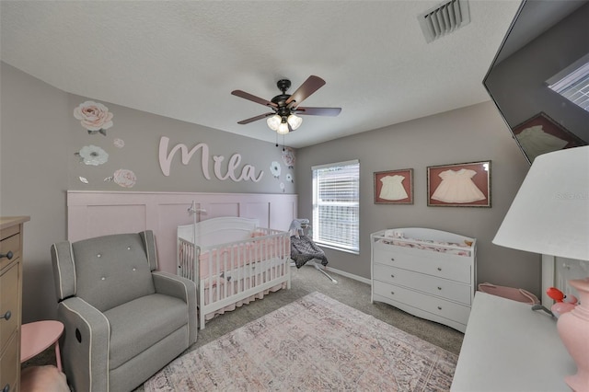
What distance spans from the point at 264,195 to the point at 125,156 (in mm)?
1917

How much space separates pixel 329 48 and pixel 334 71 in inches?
10.6

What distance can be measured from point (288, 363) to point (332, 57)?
2311 mm

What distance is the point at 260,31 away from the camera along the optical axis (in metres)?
1.27

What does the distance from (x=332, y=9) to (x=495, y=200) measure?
237cm

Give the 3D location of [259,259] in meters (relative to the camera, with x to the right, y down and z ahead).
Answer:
(-0.44, 0.79, 2.60)

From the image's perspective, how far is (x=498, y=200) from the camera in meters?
2.15

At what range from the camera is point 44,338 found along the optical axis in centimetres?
123

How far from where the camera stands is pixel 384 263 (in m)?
2.48

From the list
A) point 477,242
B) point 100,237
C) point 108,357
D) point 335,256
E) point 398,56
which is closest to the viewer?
point 108,357

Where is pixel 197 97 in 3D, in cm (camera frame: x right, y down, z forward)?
(-96, -98, 209)

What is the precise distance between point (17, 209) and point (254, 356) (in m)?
2.21

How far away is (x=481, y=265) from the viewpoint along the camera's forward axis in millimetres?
2244

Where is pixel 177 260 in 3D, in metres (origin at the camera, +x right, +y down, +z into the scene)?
(-1.47, 0.81, 2.63)

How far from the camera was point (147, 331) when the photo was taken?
143 centimetres

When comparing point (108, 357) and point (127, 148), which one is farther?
point (127, 148)

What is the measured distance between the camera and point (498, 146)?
7.02 feet

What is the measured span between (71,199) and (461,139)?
4.08 meters

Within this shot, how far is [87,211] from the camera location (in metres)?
2.10

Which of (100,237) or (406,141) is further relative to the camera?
(406,141)

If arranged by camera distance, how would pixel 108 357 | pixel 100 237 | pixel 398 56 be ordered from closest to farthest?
pixel 108 357, pixel 398 56, pixel 100 237

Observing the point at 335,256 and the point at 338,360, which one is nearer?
the point at 338,360

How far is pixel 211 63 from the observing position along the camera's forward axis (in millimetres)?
1565
